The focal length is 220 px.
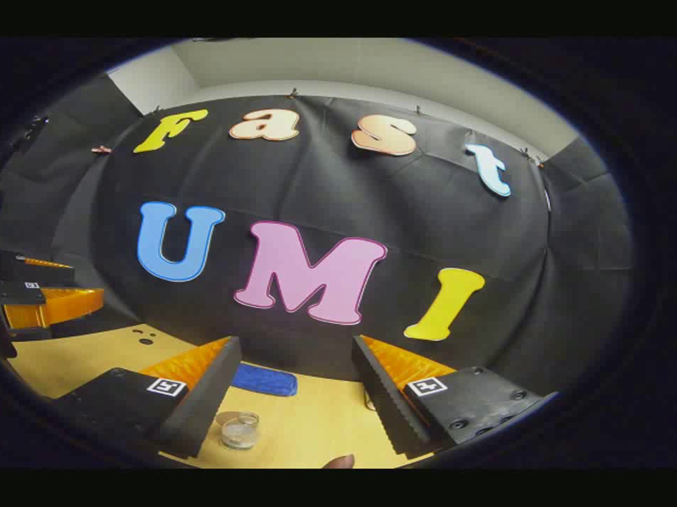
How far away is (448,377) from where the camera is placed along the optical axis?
0.239ft

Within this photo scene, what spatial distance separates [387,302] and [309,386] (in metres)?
0.445

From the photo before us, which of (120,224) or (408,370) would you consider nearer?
(408,370)

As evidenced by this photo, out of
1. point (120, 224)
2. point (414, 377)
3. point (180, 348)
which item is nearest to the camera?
point (414, 377)

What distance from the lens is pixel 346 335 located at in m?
0.597

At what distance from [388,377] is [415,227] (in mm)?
548

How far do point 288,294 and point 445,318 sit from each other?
52.0cm

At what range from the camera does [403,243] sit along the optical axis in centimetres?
58.0

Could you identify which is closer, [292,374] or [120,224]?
[120,224]

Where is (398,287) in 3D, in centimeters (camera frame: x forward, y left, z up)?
(58.9, -17.4, -10.6)

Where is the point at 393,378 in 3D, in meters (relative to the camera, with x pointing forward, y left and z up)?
(0.086, -0.031, -0.069)

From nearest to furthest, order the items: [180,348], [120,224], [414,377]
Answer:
[414,377], [120,224], [180,348]

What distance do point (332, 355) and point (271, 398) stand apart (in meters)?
0.255

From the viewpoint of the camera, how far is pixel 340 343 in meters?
0.600

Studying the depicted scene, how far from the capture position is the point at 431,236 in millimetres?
579

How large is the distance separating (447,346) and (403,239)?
0.487m

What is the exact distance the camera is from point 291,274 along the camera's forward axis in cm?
55.3

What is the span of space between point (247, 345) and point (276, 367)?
0.140 m

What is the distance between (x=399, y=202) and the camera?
57.2 centimetres

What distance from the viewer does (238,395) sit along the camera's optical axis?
0.424m

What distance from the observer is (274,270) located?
1.794ft

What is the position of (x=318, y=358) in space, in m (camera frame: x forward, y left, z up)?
(0.606, 0.050, -0.380)

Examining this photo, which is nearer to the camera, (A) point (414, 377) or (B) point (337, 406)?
(A) point (414, 377)
